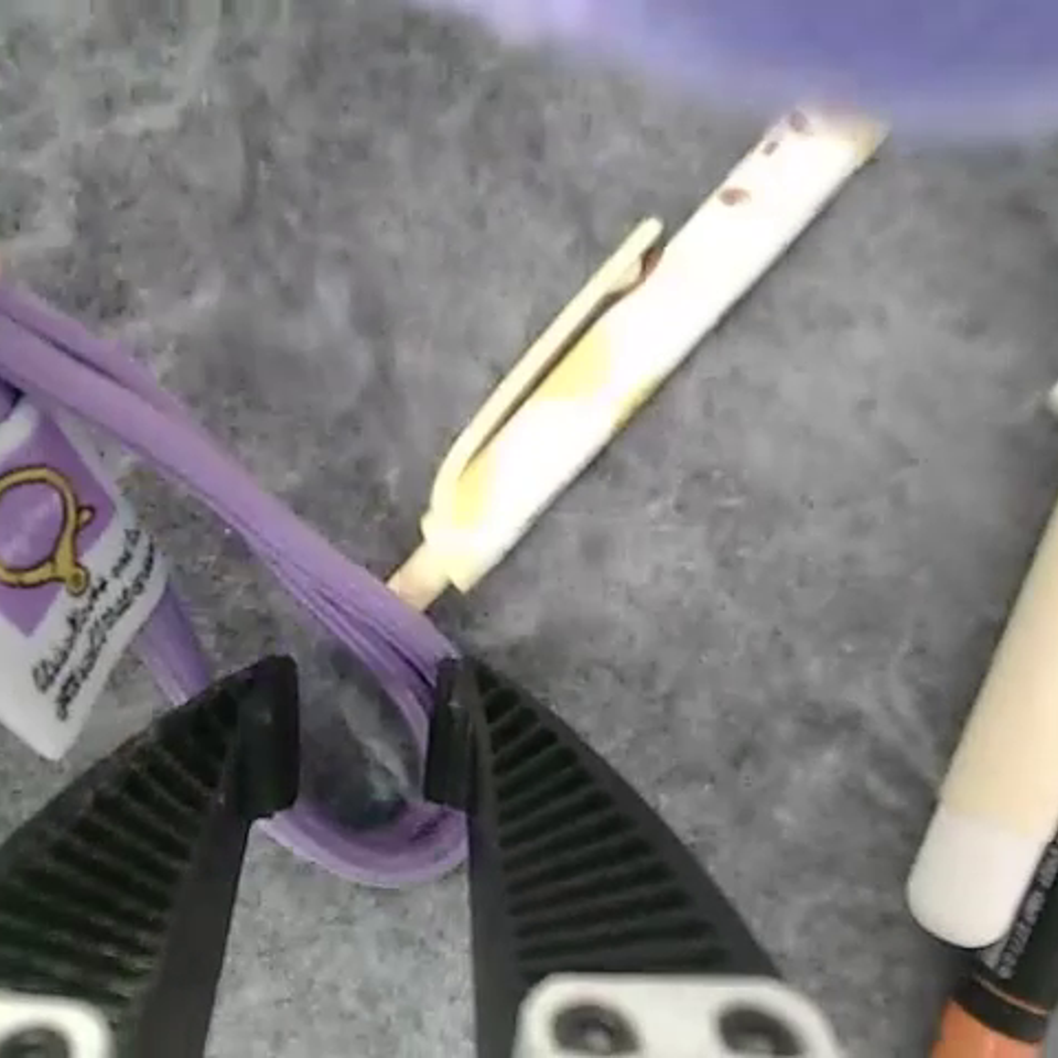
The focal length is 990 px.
A grasp on the cream pen at x=655, y=298 requires a jaw opening of about 1.5cm.
In real life, the cream pen at x=655, y=298 is about 8.0cm long.
The distance separating the purple strap at x=23, y=351 and the cream pen at x=655, y=298 is roughly 7.6cm.
